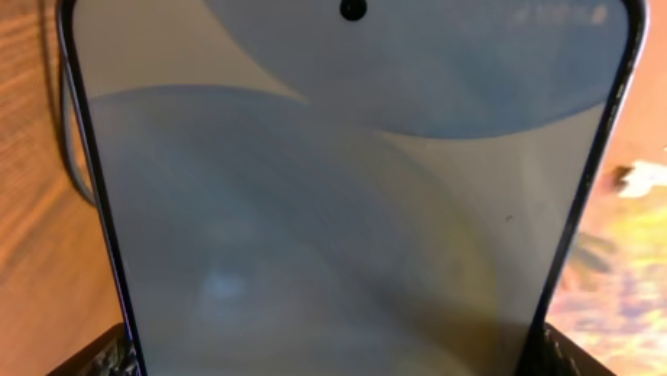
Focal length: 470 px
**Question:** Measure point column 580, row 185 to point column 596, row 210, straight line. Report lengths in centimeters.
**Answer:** 108.6 cm.

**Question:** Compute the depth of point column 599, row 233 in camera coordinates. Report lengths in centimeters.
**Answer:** 105.6 cm.

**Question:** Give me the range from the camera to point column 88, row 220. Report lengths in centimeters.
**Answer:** 25.7 cm.

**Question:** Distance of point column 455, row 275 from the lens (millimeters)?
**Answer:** 79 mm.

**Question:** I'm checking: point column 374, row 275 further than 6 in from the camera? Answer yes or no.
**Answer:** No.

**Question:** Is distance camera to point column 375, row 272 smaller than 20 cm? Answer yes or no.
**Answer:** Yes.

